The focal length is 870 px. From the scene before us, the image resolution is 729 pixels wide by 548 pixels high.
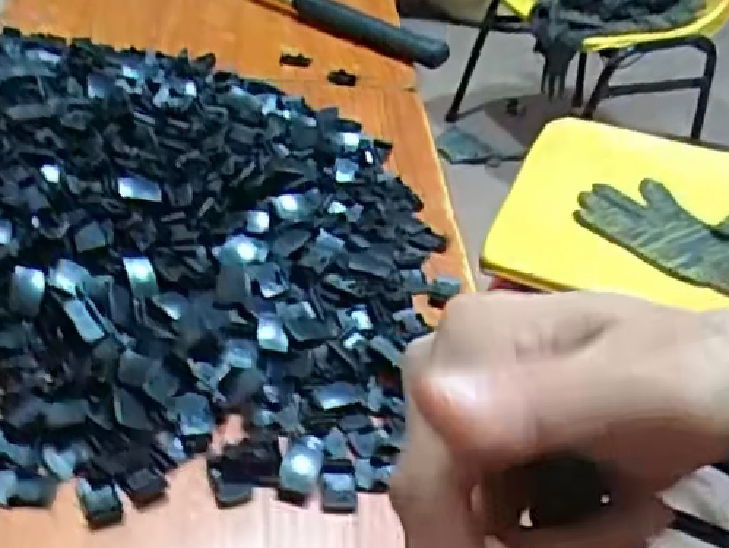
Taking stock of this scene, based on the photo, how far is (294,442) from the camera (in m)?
0.306

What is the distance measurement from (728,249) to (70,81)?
0.646 metres

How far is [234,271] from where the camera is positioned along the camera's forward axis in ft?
1.217

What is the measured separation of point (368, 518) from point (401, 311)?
0.355 feet

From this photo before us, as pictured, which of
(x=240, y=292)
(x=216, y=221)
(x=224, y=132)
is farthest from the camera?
(x=224, y=132)

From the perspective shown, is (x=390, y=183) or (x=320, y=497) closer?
(x=320, y=497)

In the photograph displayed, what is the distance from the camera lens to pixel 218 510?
0.282 meters

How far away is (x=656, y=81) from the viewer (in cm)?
177.5

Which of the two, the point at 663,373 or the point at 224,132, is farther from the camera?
the point at 224,132

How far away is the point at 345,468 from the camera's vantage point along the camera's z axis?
0.991ft

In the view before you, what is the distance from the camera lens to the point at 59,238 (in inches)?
14.04

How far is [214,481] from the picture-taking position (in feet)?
0.952

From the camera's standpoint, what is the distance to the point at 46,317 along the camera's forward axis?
33.2 cm

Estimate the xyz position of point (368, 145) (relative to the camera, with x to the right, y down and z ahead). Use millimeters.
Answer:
(2, -71, 484)

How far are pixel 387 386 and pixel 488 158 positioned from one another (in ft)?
5.124

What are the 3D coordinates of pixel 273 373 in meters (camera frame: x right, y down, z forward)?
(-0.035, 0.038, 0.331)

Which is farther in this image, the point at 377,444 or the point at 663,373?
the point at 377,444

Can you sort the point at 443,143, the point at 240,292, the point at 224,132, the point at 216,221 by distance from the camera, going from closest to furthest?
the point at 240,292, the point at 216,221, the point at 224,132, the point at 443,143

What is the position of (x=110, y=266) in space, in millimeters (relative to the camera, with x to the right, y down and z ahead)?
(-106, -3, 356)

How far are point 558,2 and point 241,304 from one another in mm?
1532

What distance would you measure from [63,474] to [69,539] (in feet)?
0.086

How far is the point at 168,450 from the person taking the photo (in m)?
0.297

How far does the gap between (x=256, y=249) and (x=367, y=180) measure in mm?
90
